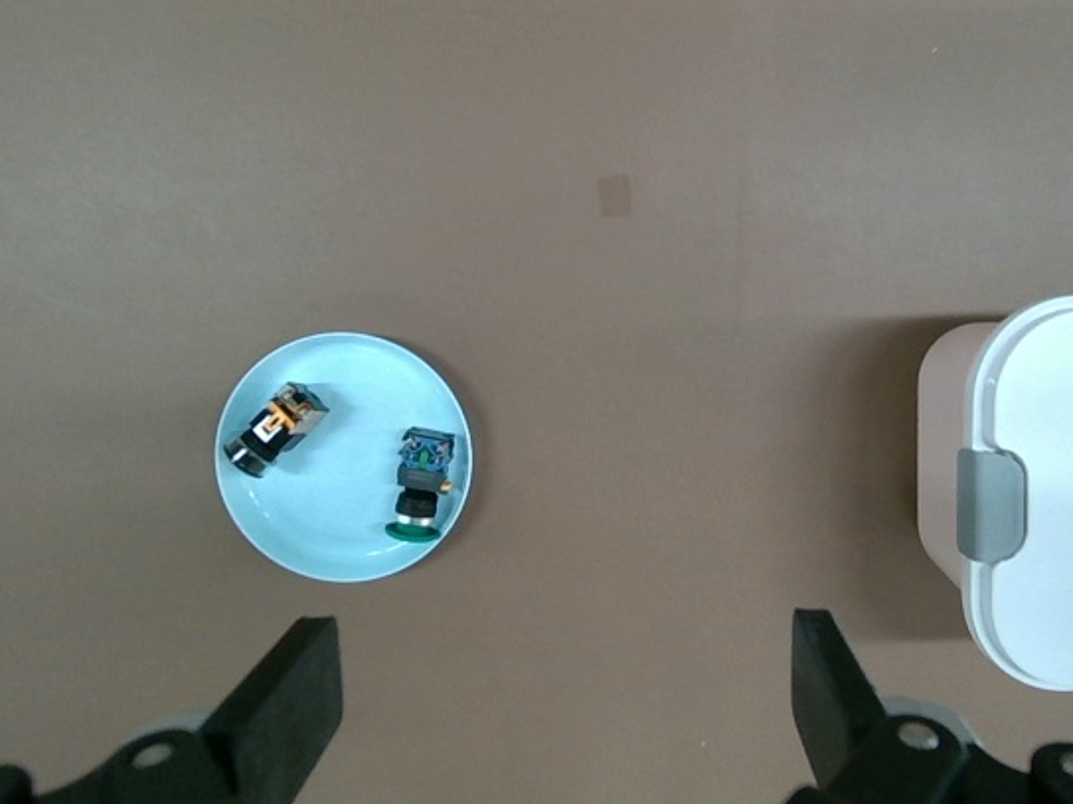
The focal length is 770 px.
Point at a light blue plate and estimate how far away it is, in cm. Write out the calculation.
Position in the image: (317, 512)
Edges: (218, 475), (469, 439)
Span in the image = sqrt((469 - 218)**2 + (475 - 439)**2) = 254 px
Actual span ~ 18.3 cm
Depth = focal length * actual span / span in the image = 770 * 18.3 / 254 = 55.5 cm
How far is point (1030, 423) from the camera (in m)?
0.432
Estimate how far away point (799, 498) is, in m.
0.591
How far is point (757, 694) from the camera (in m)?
0.601
